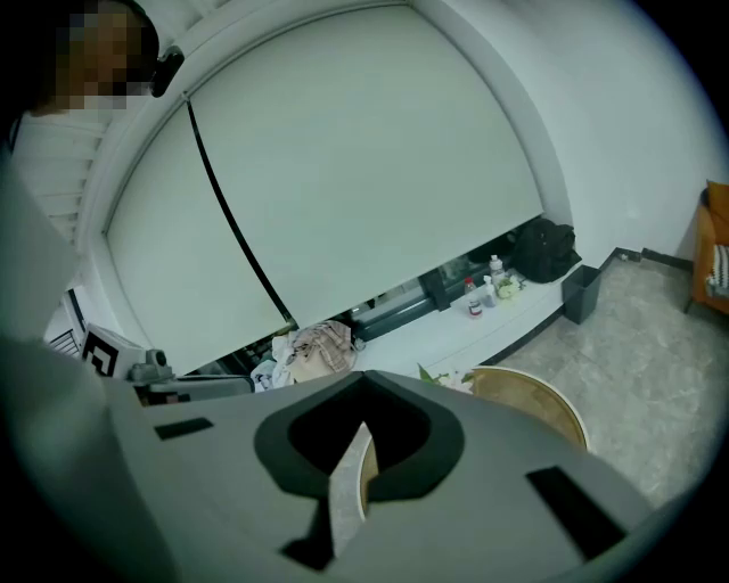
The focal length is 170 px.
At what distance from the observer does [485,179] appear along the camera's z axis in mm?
720

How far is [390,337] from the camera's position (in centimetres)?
101.9

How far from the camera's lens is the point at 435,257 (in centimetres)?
84.9

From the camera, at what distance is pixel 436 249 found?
0.84 m

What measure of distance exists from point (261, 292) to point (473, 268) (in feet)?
4.77

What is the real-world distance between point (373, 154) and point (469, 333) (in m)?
0.99

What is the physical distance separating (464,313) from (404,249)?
1.592 ft

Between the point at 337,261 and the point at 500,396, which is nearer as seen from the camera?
the point at 500,396

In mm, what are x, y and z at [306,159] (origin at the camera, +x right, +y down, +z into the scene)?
(-274, -613, 699)

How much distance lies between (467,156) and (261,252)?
1.21 meters

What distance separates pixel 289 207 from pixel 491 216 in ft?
3.50

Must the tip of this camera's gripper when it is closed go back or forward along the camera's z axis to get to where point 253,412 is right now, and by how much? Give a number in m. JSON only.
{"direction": "back", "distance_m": 0.055}

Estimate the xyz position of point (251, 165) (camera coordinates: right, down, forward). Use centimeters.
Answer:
(-58.6, -63.1, 69.0)

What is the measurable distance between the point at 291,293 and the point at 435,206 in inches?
34.68

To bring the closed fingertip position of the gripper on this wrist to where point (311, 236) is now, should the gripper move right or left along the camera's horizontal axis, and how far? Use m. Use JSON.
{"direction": "left", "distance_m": 0.251}

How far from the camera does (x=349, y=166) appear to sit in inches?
28.16

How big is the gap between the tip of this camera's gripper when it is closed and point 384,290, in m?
0.80

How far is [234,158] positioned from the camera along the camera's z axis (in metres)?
0.67

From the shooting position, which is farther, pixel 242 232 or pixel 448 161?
pixel 242 232

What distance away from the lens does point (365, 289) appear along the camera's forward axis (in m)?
0.90

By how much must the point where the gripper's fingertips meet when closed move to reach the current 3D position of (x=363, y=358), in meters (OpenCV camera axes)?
(0.009, 0.369, 0.859)

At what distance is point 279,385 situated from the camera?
805 mm

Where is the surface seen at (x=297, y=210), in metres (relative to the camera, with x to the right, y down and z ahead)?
(-0.322, -0.375, 0.772)

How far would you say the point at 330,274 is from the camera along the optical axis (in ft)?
2.86

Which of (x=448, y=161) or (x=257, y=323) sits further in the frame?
(x=257, y=323)
